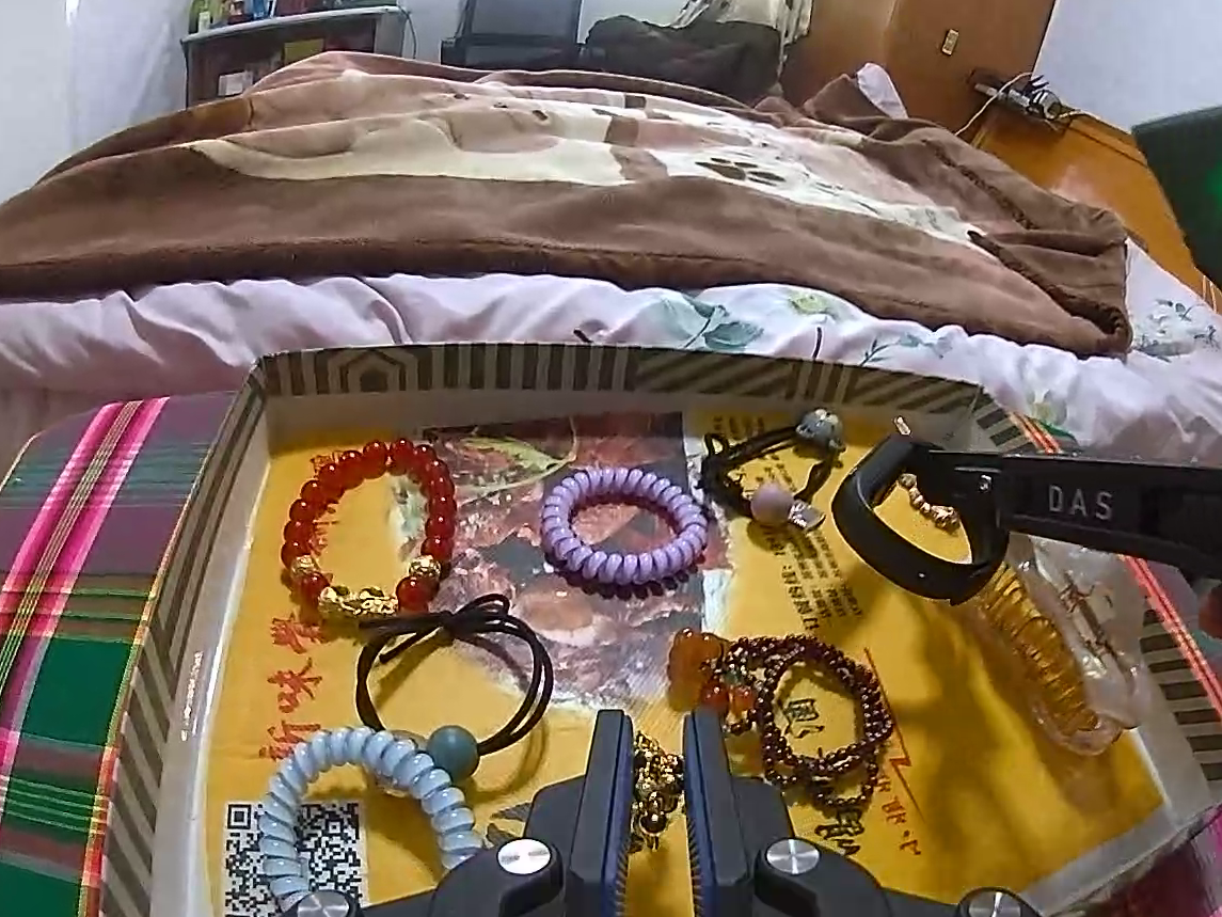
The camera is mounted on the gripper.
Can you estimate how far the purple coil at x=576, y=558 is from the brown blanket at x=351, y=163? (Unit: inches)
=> 25.5
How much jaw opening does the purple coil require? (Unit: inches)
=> 2.1
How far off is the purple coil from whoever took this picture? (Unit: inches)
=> 7.8
